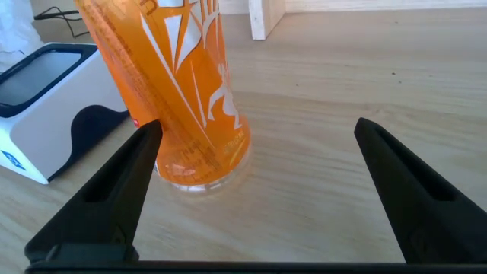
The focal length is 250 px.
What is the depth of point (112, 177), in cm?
8.5
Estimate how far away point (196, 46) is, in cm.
10.4
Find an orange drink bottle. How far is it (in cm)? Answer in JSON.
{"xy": [157, 36], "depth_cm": 9.6}
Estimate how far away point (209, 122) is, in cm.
12.8
